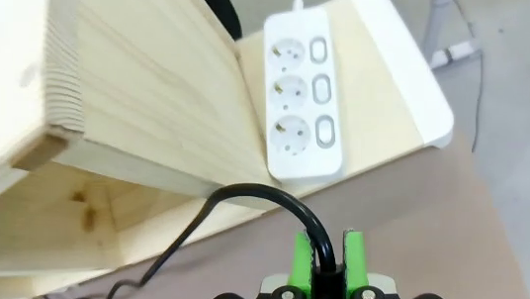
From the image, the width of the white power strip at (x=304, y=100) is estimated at 70 mm.
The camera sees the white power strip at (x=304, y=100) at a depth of 338 mm.
